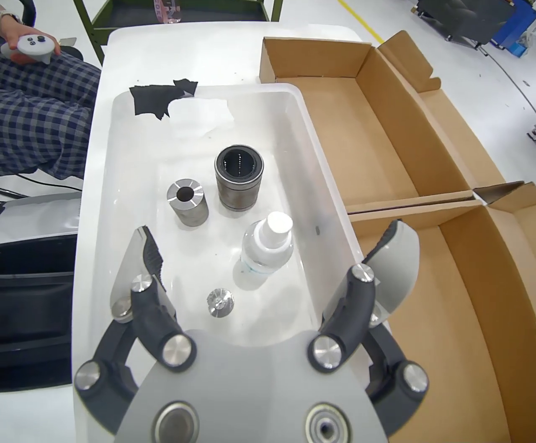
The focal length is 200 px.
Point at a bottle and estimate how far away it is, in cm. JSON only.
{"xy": [168, 13], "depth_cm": 73.9}
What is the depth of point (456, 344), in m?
0.216
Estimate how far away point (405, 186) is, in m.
0.300
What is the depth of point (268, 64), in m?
0.304
